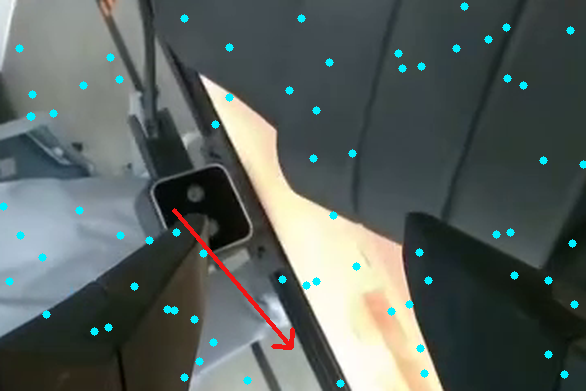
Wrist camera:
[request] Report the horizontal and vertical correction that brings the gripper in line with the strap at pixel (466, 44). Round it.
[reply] Right by 3 centimetres, up by 4 centimetres.
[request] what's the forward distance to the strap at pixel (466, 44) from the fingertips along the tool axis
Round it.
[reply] 2 centimetres.
